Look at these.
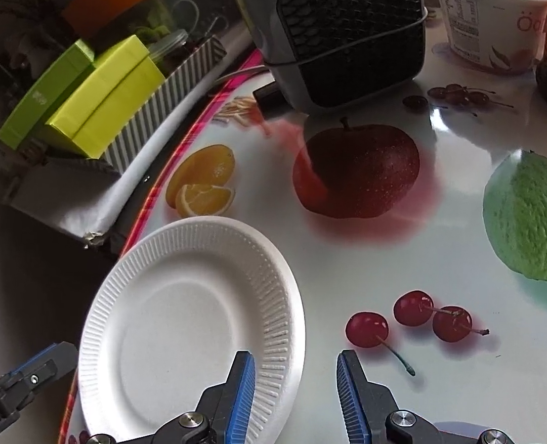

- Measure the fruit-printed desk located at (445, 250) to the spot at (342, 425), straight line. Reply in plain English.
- Straight-line distance, the fruit-printed desk located at (445, 250) to the spot at (342, 425): 10.0 cm.
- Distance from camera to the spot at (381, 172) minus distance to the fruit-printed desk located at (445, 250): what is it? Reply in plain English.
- With the fruit-printed desk located at (445, 250) set to zero depth, the spot at (381, 172) sits at 3.9 cm.
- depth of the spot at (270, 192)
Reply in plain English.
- From where the picture was taken, the spot at (270, 192) is about 20.5 cm away.
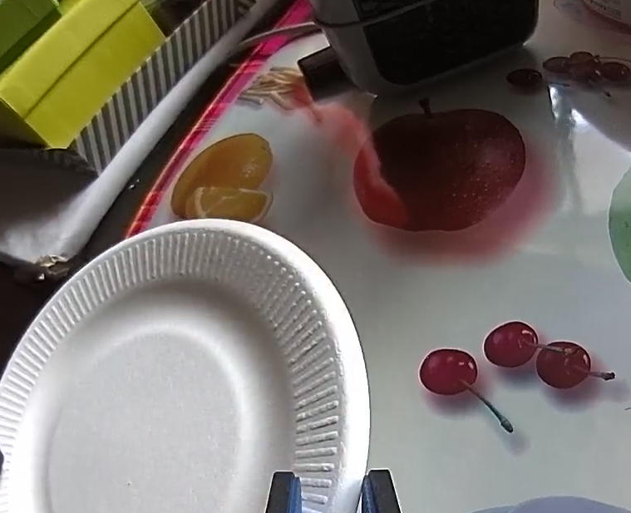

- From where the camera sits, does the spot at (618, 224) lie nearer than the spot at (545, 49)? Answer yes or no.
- Yes
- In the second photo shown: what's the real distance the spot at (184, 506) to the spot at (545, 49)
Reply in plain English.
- Taking depth into account, the spot at (184, 506) and the spot at (545, 49) are 28.6 cm apart.
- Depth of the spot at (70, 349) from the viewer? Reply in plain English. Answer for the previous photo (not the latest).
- The spot at (70, 349) appears at a camera distance of 16.1 cm.
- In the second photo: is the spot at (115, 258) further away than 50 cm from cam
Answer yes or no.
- No
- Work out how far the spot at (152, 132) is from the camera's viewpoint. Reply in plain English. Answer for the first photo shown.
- The camera is separated from the spot at (152, 132) by 33.8 cm.
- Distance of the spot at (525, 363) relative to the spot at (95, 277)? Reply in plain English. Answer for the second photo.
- The direct distance between the spot at (95, 277) and the spot at (525, 363) works out to 16.9 cm.
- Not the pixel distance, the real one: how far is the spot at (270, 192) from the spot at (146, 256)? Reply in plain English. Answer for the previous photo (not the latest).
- The vector from the spot at (270, 192) to the spot at (146, 256) has a length of 9.8 cm.
